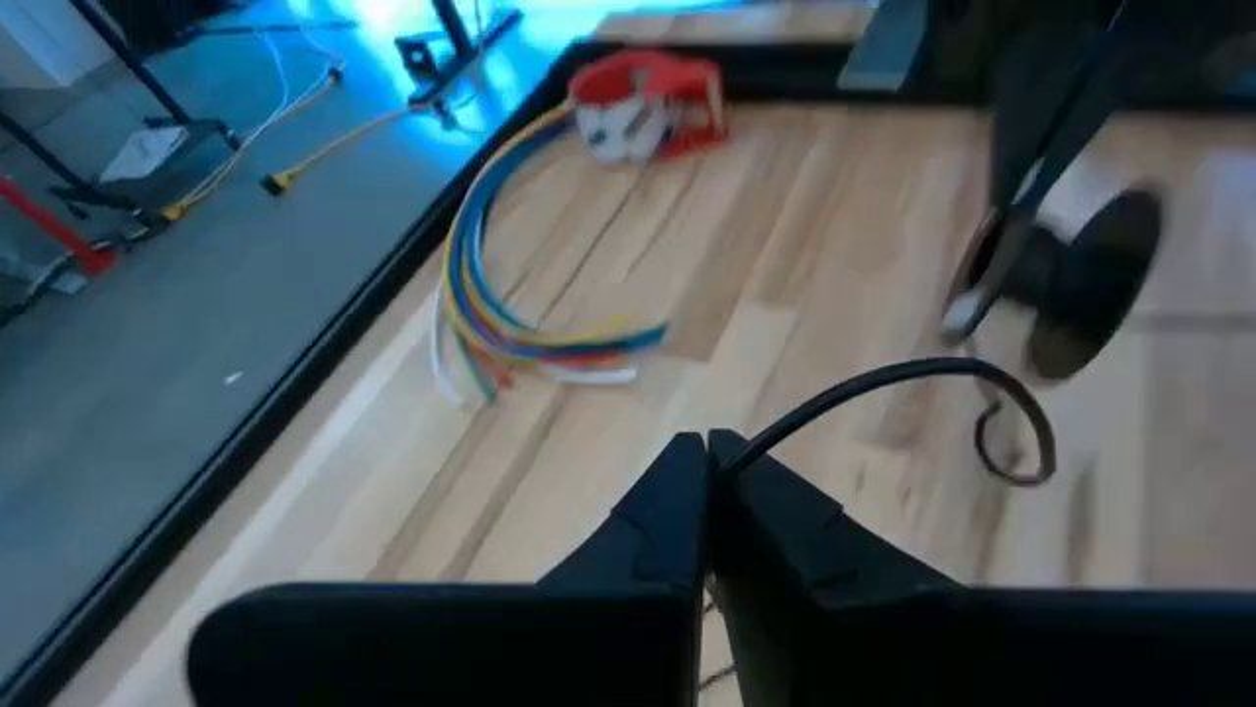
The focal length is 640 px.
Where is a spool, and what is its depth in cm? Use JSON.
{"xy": [1074, 281], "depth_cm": 19.4}
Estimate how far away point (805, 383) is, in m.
0.368
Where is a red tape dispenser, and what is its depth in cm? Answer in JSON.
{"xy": [648, 95], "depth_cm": 51.2}
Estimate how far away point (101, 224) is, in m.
2.756
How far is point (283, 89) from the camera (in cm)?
322.9
